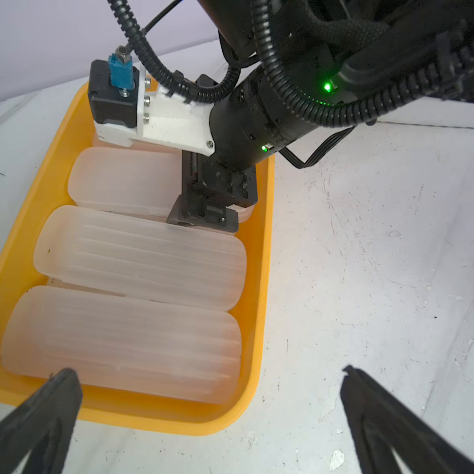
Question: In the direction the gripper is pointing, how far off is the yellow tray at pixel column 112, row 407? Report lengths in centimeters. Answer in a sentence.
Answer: In the pointing direction, the distance still to close between the jaws and the yellow tray is 6.8 centimeters.

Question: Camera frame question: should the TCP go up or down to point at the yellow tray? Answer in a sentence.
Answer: To aim directly at the yellow tray, the end effector must shift, in its own camera frame, down.

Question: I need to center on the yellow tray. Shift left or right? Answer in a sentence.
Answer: With respect to the fingers, the yellow tray is located on the left.

